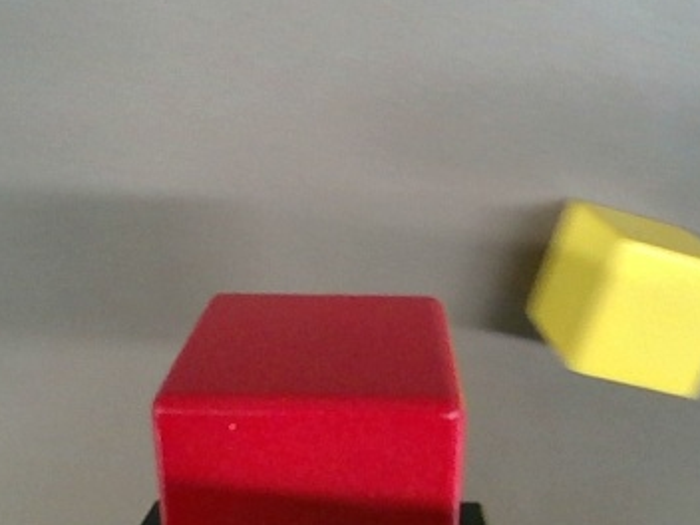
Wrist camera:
Compared with the point at x=681, y=420, is the point at x=132, y=128 farther from the camera? (Y/N) Answer: N.
Looking at this photo, what's the depth of the point at x=625, y=207? Answer: 29.5 cm.
Give a pixel on a red block, and its distance along the optical axis in cm. Answer: x=307, y=464, 12.2 cm
